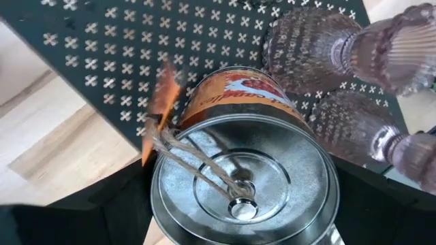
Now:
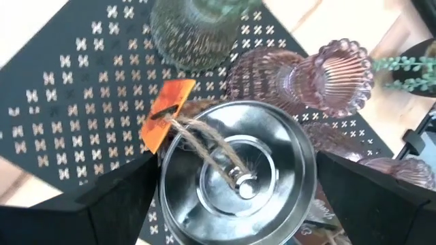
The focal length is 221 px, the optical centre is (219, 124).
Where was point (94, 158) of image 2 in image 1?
[105, 86]
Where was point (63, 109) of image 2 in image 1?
[80, 23]
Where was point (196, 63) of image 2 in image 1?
[234, 4]
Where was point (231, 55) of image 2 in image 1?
[273, 8]
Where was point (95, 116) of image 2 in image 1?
[114, 40]
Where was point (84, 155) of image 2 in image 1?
[97, 80]
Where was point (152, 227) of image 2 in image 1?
hidden
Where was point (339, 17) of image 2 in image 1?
out of view
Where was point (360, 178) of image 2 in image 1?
on the gripper
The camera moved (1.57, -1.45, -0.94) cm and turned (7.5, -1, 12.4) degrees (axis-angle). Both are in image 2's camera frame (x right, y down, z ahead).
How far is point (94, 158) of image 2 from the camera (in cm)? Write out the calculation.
In image 1: (105, 86)
Lens distortion: small
Without the rotation = (105, 86) rotated by (-7.5, 1, -12.4) degrees = (108, 140)
Parallax in y = 140 − 158 = -18 px
Pixels from centre = 140 − 124 = 16 px
Depth = (focal length × move down − pixels from centre × move ahead) ÷ parallax = (221 × (-1.45) − 16 × (-0.94)) ÷ (-18) = (-320.45 − (-15.04)) ÷ (-18) = -305.41 ÷ (-18) = 17.0 cm
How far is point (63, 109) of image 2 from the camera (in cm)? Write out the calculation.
In image 1: (80, 23)
Lens distortion: small
Without the rotation = (80, 23) rotated by (-7.5, 1, -12.4) degrees = (76, 86)
Parallax in y = 86 − 109 = -23 px
Pixels from centre = 86 − 124 = -38 px
Depth = (focal length × move down − pixels from centre × move ahead) ÷ parallax = (221 × (-1.45) − (-38) × (-0.94)) ÷ (-23) = (-320.45 − 35.72) ÷ (-23) = -356.17 ÷ (-23) = 15.5 cm
